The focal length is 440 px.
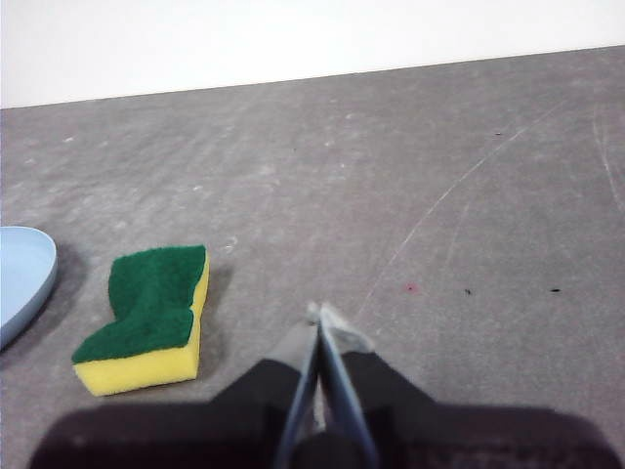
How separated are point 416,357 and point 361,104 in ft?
1.436

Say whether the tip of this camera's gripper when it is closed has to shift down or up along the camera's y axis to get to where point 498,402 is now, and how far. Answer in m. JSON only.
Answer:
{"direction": "down", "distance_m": 0.060}

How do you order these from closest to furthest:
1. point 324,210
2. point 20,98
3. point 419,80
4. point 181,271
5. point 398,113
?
point 181,271 < point 324,210 < point 398,113 < point 419,80 < point 20,98

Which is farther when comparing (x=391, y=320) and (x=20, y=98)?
(x=20, y=98)

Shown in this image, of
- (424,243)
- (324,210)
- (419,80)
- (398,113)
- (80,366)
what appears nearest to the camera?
(80,366)

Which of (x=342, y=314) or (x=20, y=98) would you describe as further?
(x=20, y=98)

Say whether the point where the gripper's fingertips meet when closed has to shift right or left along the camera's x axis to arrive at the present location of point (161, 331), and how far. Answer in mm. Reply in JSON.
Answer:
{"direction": "left", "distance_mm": 89}

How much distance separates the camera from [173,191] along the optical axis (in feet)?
1.557

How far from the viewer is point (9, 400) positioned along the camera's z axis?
272mm

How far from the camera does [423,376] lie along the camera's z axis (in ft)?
0.802

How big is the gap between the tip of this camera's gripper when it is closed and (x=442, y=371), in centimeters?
14.0

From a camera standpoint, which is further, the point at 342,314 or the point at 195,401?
the point at 342,314

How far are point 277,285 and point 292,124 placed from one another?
321 mm

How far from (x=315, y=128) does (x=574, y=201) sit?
316mm

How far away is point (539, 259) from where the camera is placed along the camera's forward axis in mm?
307

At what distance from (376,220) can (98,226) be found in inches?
10.79

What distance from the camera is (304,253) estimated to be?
352 mm

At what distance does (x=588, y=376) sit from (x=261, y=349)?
18.3cm

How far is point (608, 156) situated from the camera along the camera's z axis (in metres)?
0.403

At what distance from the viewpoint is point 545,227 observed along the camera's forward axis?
1.098 feet

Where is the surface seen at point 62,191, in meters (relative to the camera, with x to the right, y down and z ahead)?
(-0.299, -0.049, 0.515)

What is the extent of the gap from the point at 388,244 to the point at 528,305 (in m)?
0.109

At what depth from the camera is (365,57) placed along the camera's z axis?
72.1 cm

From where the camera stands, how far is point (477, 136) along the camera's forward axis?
1.562ft

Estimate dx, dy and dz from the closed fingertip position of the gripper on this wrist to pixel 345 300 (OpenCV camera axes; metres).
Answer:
(0.017, 0.020, 0.168)

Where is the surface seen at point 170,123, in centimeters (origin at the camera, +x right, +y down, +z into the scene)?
(-22.4, -16.4, 65.9)

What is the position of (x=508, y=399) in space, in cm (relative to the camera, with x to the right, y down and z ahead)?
(9.6, 8.5, 22.7)
